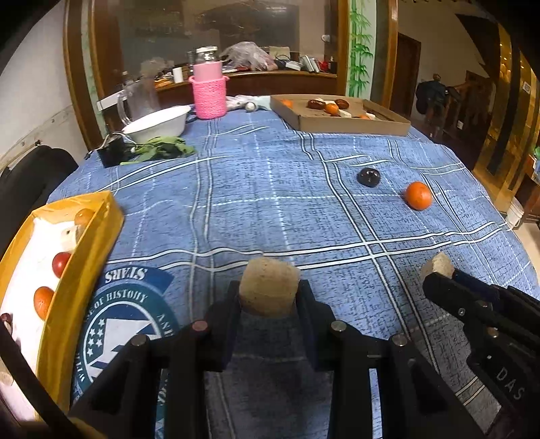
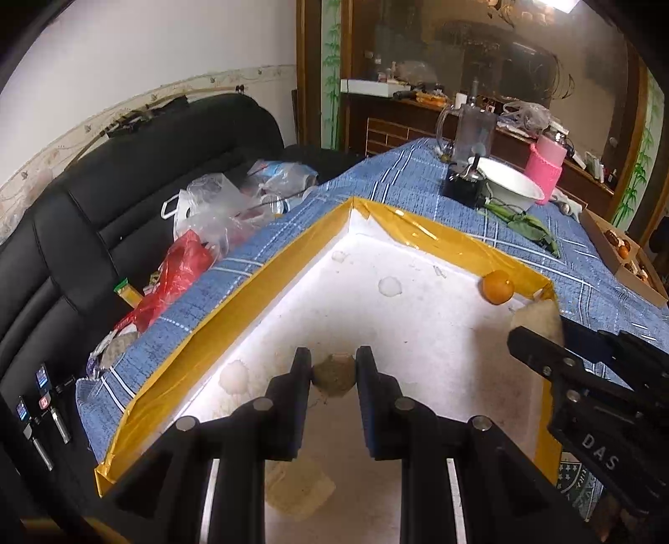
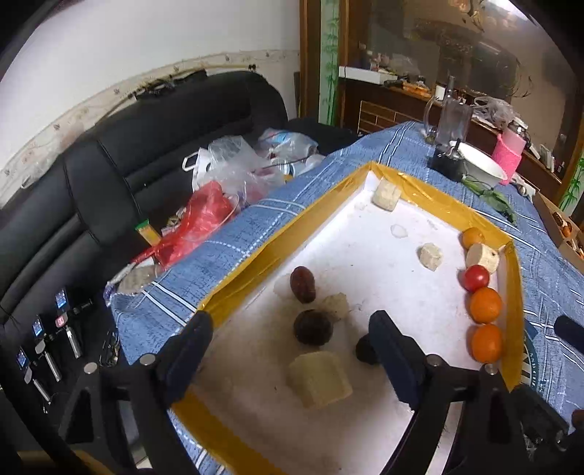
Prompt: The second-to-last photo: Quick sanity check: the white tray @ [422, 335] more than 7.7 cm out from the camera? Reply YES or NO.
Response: YES

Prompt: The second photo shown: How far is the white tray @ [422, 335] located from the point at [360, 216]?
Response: about 13.6 cm

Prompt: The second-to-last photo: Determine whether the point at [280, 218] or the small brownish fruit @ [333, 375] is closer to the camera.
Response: the small brownish fruit @ [333, 375]

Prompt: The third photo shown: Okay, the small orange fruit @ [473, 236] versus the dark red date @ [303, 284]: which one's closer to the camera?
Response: the dark red date

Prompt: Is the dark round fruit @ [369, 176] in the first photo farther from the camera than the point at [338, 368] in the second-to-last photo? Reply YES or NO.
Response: YES

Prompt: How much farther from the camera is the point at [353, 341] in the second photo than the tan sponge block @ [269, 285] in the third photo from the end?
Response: 8.1 cm

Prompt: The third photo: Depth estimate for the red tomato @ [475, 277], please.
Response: about 16.4 cm

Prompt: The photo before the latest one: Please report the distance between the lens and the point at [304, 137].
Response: about 117.3 cm

